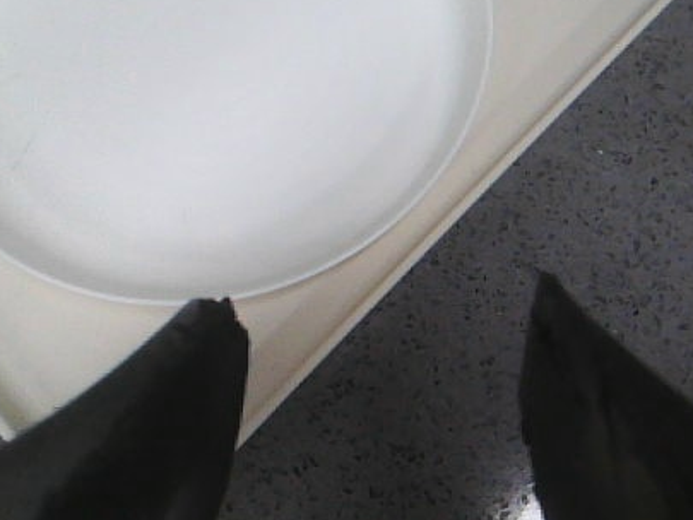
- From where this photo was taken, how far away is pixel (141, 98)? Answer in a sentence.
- I'd say 27.2cm.
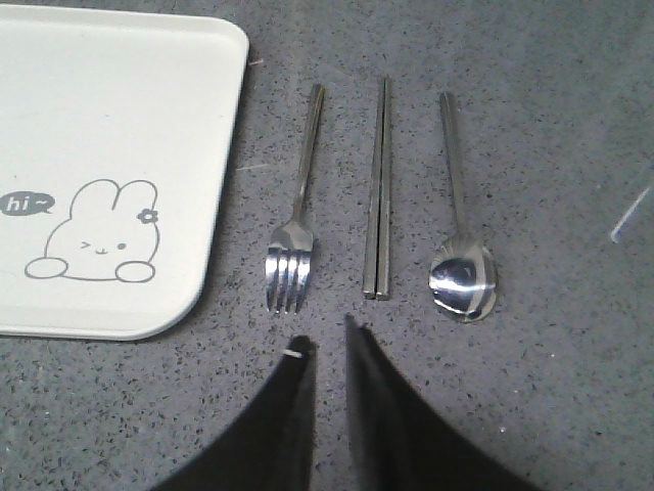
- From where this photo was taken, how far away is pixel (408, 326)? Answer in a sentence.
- I'd say 26.1cm.
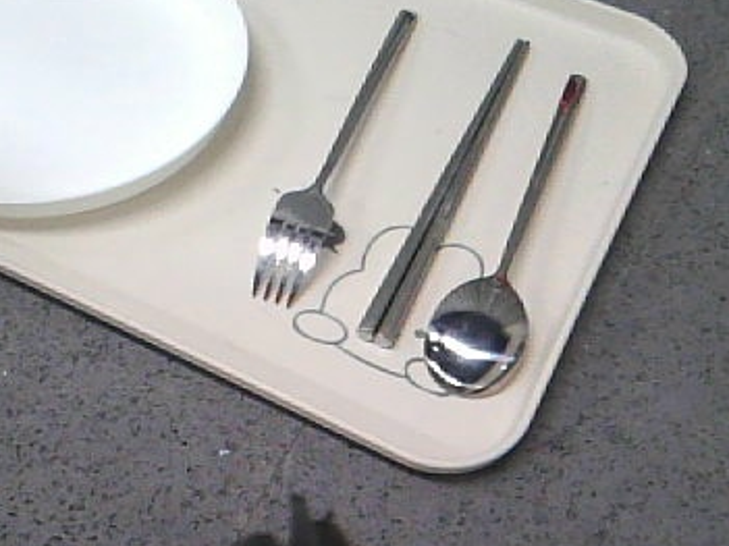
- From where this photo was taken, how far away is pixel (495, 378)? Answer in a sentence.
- I'd say 38.2cm.
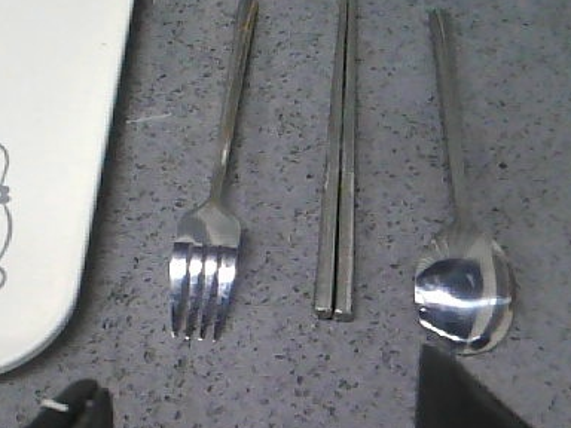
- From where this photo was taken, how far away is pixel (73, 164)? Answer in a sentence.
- I'd say 29.2cm.
